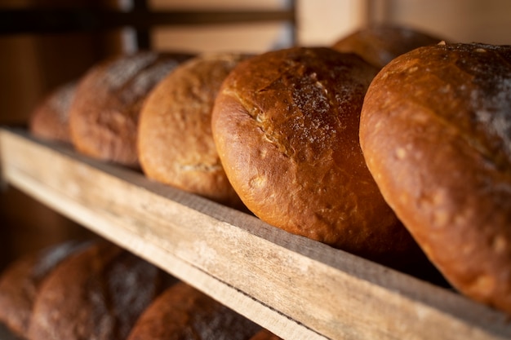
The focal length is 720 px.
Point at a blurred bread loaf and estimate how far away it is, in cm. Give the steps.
Position in the image: (307, 150)
Edge pixels: (251, 59), (377, 261)
Size in the image = sqrt((377 - 251)^2 + (261 - 59)^2) = 238 px
True size ≈ 18.0 cm
Depth = focal length * true size / size in the image = 720 * 18.0 / 238 = 54.5 cm
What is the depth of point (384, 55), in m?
0.699
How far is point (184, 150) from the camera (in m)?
0.635
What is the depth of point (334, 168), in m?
0.533
